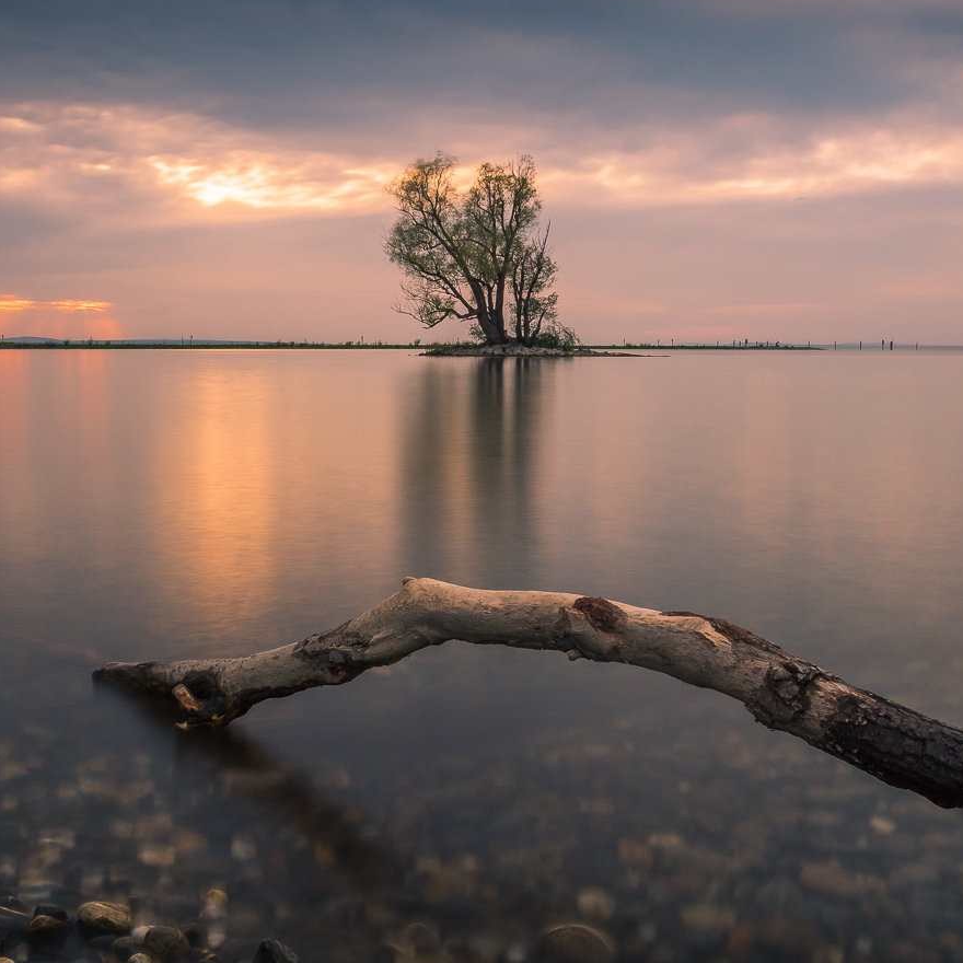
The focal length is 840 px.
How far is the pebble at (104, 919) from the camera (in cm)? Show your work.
Edge pixels: (77, 917), (131, 917)
Actual size ≈ 20.5 cm
Size in the image = 131 - 77 = 54 px
Depth = focal length · actual size / size in the image = 840 · 20.5 / 54 = 318.9 cm
